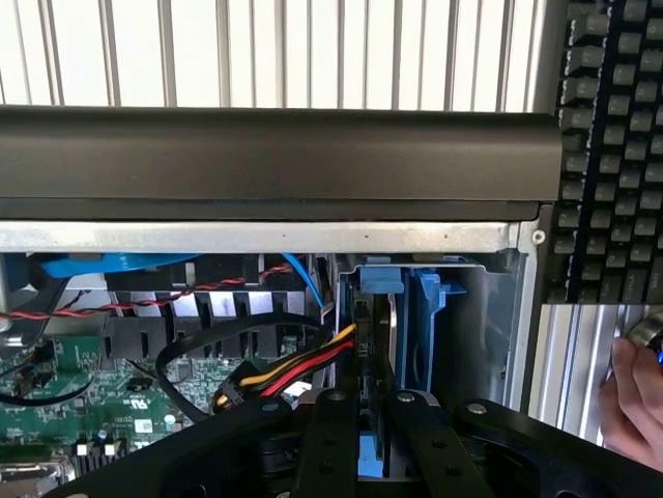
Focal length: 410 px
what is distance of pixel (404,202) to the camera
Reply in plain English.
It's about 14.1 centimetres away.
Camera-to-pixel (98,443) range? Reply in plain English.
About 31.0 centimetres from the camera.
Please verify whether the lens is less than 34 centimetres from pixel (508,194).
yep
